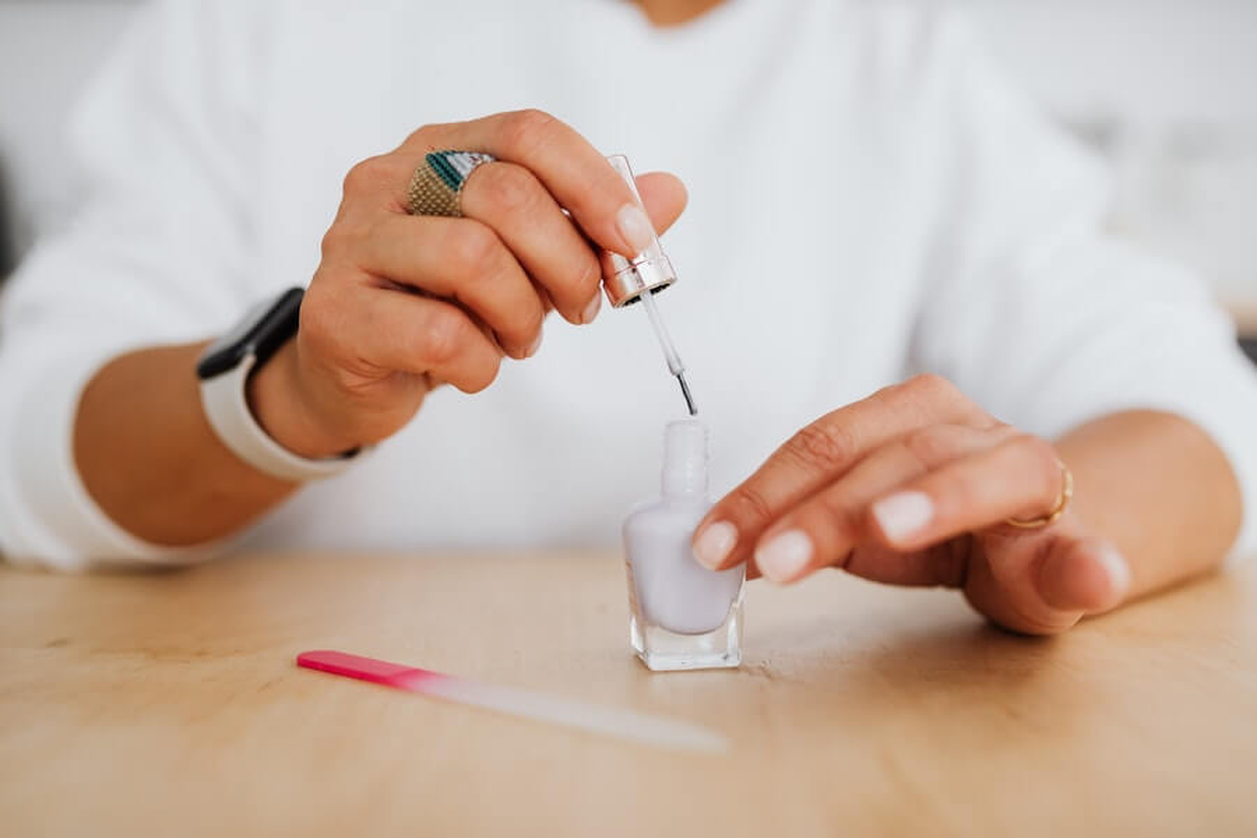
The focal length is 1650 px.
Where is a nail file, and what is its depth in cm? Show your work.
Location: (523, 704)
Opposite edges: (300, 654), (728, 746)
Size in pixels = √((728 − 300)² + (746 − 654)²) = 438 px
Real size ≈ 10.4 cm
Distance = focal length × real size / size in pixels = 1650 × 10.4 / 438 = 39.2 cm
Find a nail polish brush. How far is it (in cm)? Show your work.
Location: (644, 285)
Opposite edges: (608, 159), (692, 414)
Size in pixels = √((692 − 608)² + (414 − 159)²) = 268 px
Real size ≈ 6.7 cm
Distance = focal length × real size / size in pixels = 1650 × 6.7 / 268 = 41.2 cm
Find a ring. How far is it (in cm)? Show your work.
Location: (442, 182)
Opposite edges: (409, 212), (478, 151)
Size in pixels = √((478 − 409)² + (212 − 151)²) = 92 px
Real size ≈ 2.3 cm
Distance = focal length × real size / size in pixels = 1650 × 2.3 / 92 = 41.2 cm
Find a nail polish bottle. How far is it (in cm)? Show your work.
Location: (673, 573)
Opposite edges: (671, 425), (687, 668)
Size in pixels = √((687 − 671)² + (668 − 425)²) = 244 px
Real size ≈ 6.2 cm
Distance = focal length × real size / size in pixels = 1650 × 6.2 / 244 = 41.9 cm
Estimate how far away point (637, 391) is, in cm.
68.5
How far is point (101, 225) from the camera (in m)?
0.671
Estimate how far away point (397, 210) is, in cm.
42.0
